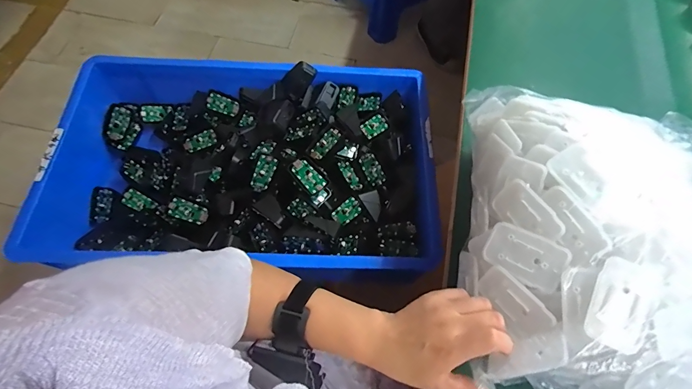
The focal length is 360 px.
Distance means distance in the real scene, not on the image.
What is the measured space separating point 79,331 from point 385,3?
1.400 meters

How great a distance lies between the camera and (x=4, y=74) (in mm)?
1300

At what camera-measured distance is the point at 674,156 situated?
0.346m

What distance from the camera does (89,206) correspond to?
0.658 m

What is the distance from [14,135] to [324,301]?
1.478m

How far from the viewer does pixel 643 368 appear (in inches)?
11.33

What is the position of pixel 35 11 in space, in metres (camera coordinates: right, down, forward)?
(-1.142, -0.672, 1.340)

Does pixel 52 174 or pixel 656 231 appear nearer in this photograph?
pixel 656 231

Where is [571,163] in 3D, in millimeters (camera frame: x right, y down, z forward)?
(212, -30, 341)

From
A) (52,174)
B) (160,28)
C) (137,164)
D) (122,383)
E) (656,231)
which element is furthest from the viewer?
(160,28)

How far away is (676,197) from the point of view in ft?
1.083

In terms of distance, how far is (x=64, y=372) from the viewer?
0.153m

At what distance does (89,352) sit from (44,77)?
151.7 centimetres

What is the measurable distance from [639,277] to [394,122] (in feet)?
1.678

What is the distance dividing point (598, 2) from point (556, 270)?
1.725ft

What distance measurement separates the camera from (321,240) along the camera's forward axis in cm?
55.5

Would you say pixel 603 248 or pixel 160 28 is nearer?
pixel 603 248

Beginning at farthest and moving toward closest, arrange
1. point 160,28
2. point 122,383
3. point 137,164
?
point 160,28
point 137,164
point 122,383

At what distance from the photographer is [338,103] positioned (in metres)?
0.706

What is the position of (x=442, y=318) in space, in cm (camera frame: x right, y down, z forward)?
(8.7, 11.2, 32.7)

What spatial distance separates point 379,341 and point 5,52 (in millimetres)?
1729

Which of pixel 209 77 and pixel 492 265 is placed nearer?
pixel 492 265

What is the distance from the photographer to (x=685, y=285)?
300 mm
